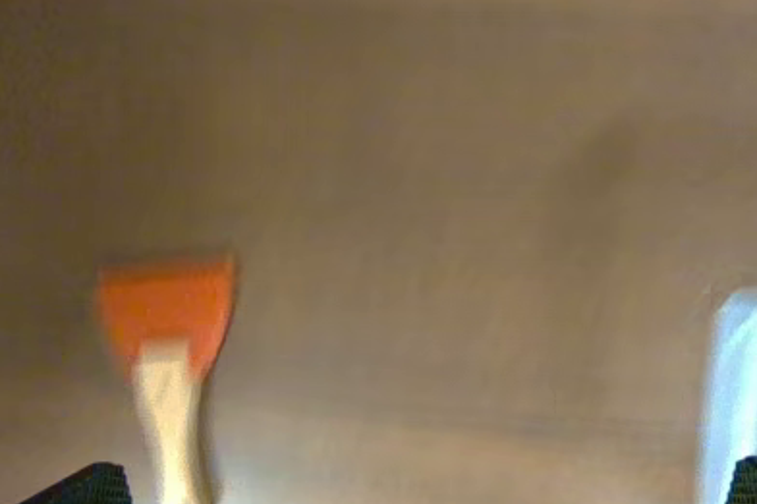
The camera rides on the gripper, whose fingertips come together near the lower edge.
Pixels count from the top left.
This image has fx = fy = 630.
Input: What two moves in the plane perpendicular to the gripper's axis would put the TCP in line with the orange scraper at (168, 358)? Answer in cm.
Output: Left by 17.8 centimeters; down by 16.4 centimeters
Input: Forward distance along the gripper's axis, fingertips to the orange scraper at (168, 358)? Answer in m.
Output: Roughly 0.280 meters
